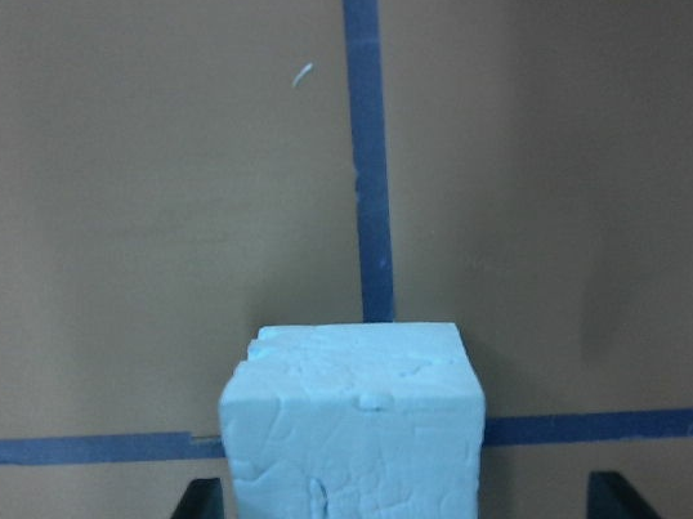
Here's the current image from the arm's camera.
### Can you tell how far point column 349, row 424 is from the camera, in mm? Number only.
131

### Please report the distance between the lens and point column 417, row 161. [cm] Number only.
17.8

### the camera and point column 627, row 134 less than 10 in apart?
Yes.

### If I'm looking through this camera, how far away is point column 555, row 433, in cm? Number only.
19.2

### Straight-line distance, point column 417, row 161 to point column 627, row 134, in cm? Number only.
6.1

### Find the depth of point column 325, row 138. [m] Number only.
0.178

